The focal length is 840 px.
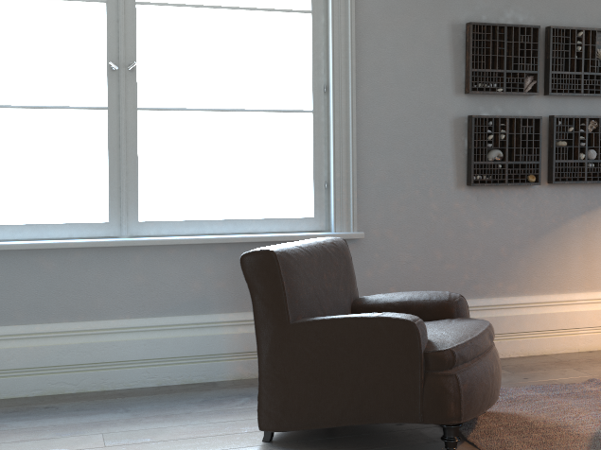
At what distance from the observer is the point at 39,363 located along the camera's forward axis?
167 inches

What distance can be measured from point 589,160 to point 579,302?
2.87 ft

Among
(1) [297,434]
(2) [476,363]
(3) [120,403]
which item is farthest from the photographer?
(3) [120,403]

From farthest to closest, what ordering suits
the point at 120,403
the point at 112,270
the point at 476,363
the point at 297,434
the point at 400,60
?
the point at 400,60 > the point at 112,270 > the point at 120,403 > the point at 297,434 > the point at 476,363

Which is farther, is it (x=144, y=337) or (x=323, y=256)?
(x=144, y=337)

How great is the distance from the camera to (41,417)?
12.7 feet

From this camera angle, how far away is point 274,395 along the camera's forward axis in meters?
3.39

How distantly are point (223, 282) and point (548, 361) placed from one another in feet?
6.40

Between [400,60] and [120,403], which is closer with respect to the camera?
[120,403]

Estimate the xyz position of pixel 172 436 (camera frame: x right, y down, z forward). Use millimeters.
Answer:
(-534, 884, 3558)

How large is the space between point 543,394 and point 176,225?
205 centimetres

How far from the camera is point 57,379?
4283mm

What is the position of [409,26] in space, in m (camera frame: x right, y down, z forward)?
(0.63, -1.14, 4.80)

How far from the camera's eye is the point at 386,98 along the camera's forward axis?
478cm

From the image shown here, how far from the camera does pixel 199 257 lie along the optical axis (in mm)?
4507

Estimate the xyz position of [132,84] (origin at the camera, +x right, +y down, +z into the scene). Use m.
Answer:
(-0.88, -0.74, 4.40)

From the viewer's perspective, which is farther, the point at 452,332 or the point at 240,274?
the point at 240,274

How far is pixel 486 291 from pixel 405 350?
2000 mm

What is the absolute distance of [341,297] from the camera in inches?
150

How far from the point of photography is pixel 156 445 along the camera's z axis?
11.3ft

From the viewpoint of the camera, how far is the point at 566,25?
510 centimetres

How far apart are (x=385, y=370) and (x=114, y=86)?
2167 millimetres

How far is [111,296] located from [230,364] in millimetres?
732
